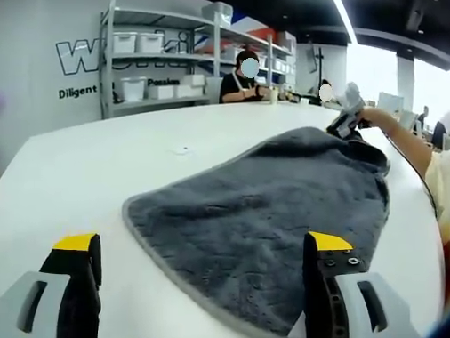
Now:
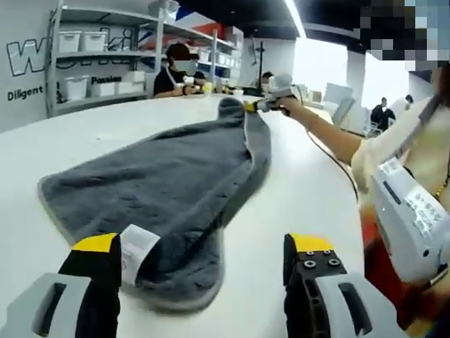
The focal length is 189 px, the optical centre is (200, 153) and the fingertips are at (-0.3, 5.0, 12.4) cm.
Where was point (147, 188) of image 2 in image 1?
[280, 220]
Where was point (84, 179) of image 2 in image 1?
[198, 207]
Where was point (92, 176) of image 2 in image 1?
[207, 204]
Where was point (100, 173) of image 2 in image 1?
[217, 201]
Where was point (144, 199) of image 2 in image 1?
[285, 237]
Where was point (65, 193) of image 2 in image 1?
[173, 226]
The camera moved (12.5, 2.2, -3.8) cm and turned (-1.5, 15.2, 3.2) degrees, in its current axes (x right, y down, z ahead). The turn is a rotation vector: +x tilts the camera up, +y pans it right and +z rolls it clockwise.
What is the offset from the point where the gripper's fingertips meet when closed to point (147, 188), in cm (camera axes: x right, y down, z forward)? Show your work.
In image 1: (280, 220)
Lens distortion: too large to triangulate
Estimated depth ≈ 26.7 cm
Right of the camera ≈ -7.9 cm
Down from the camera ≈ 5.1 cm
Offset = (right, down, depth) - fingertips = (-7.9, 5.1, 26.7) - (-0.3, 5.0, 12.4) = (-7.6, 0.1, 14.3) cm
Between the fingers? no
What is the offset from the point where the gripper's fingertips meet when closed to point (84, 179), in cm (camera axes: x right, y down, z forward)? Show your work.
In image 1: (198, 207)
Lens distortion: too large to triangulate
Estimated depth ≈ 25.5 cm
Right of the camera ≈ -18.2 cm
Down from the camera ≈ 4.0 cm
Offset = (right, down, depth) - fingertips = (-18.2, 4.0, 25.5) - (-0.3, 5.0, 12.4) = (-17.9, -1.0, 13.1) cm
Between the fingers? no
